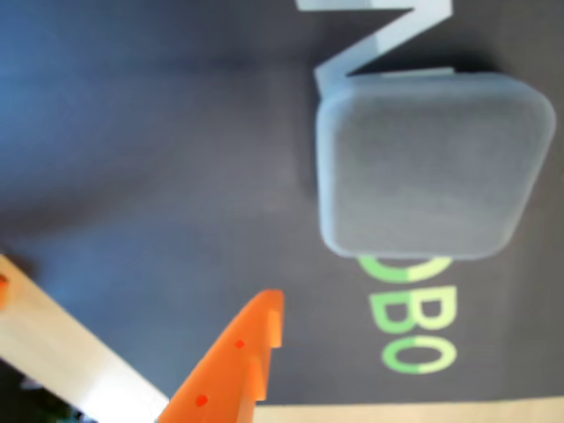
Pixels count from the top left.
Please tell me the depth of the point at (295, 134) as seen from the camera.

12.6 cm

